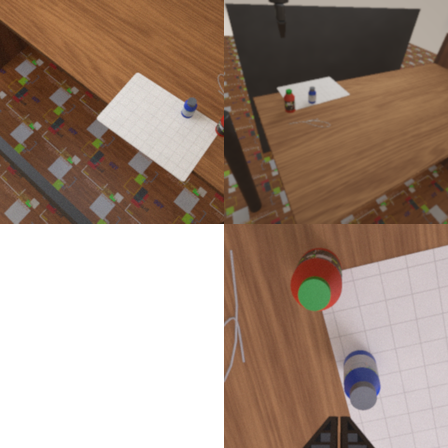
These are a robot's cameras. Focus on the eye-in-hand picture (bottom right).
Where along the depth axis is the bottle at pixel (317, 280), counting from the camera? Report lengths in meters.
0.374
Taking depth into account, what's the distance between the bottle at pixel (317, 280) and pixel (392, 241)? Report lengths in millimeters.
144
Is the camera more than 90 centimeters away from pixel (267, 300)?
No
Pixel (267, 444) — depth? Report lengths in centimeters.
57.7
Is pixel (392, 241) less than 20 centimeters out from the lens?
No
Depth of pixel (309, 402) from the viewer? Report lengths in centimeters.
55.2
